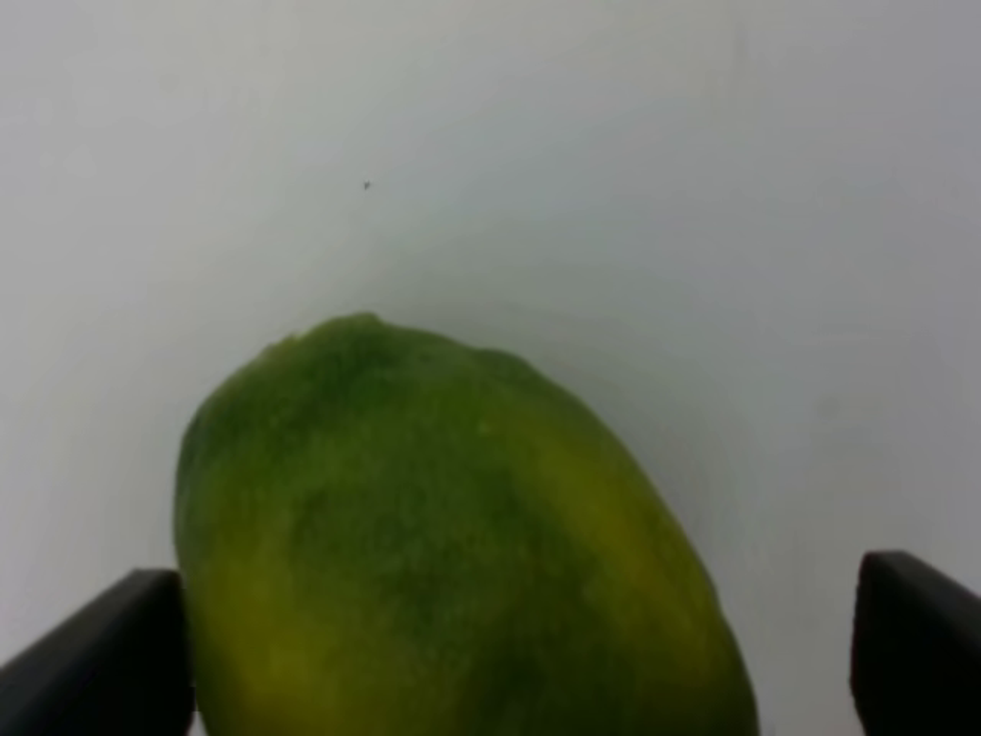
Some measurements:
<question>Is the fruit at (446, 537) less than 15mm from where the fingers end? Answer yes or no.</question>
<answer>no</answer>
